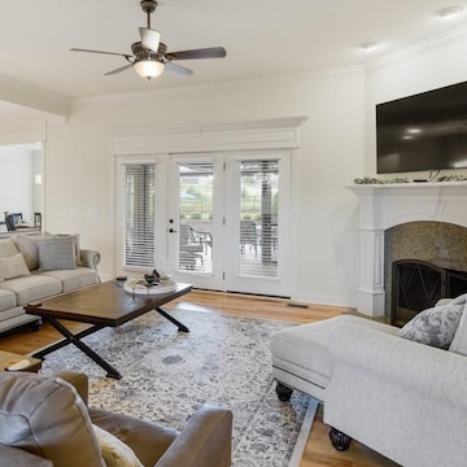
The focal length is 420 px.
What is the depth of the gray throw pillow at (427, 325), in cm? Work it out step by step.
Opposite edges: (399, 330), (450, 345)
True size ≈ 24.5 cm
Size in pixels = √((450 − 399)² + (345 − 330)²) = 53 px
Depth = focal length × true size ÷ size in pixels = 420 × 24.5 ÷ 53 = 194.2 cm
